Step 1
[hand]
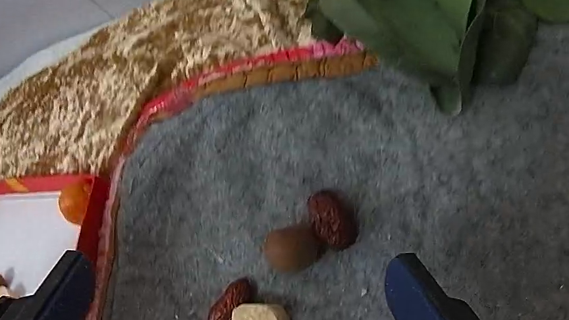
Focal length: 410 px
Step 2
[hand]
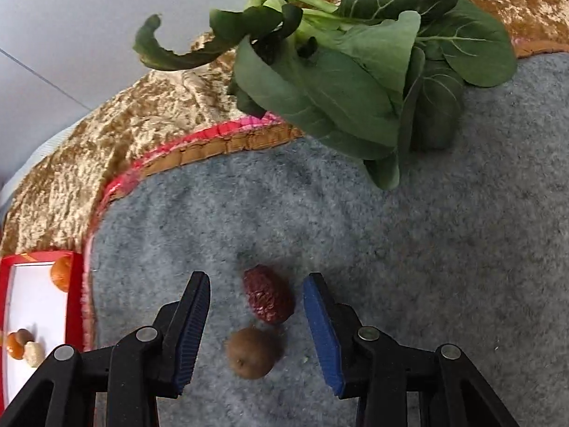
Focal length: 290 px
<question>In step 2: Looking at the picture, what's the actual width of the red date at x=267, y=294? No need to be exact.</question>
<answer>0.02 m wide.</answer>
